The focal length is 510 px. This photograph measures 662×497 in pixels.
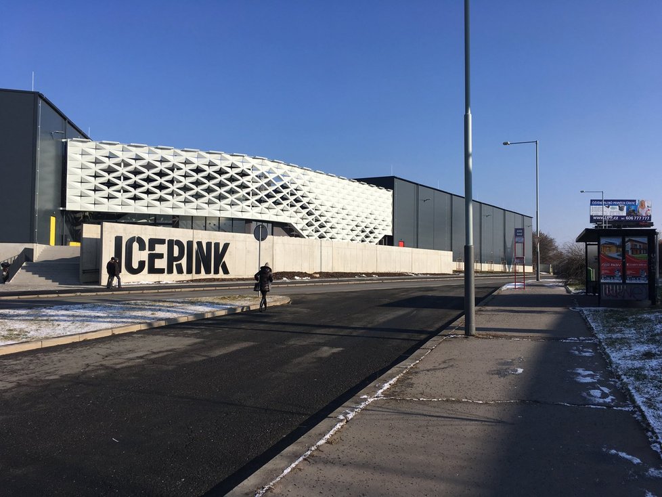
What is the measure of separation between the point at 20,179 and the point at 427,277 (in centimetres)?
3621

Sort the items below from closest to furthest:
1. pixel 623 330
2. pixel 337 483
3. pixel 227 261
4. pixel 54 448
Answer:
pixel 337 483 → pixel 54 448 → pixel 623 330 → pixel 227 261

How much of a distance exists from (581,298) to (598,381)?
13782mm

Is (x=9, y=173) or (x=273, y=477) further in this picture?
(x=9, y=173)

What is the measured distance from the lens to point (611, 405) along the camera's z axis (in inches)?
223

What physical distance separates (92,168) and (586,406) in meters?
44.6

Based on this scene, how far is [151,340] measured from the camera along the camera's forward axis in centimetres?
1057

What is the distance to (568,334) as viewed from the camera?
1061cm

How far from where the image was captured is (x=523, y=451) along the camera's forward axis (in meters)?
4.46

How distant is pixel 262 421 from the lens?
5.55 meters

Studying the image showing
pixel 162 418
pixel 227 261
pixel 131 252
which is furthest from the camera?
pixel 227 261

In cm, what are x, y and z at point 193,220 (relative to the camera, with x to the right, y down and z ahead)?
(-1330, -273, 4956)

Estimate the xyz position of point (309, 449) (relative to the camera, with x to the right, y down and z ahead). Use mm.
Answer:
(-192, 1759, 4461)

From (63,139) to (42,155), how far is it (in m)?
4.47

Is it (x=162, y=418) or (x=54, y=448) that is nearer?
(x=54, y=448)

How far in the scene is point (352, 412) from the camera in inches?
217

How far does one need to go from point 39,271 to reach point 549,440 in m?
31.4

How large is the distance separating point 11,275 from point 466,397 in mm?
31931

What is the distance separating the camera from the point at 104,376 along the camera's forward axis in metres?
7.48

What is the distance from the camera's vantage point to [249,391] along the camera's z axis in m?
6.75

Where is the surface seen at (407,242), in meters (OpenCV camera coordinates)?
(11.26, -0.84, 74.88)

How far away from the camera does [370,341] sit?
10.6m

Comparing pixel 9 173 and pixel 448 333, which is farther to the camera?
pixel 9 173
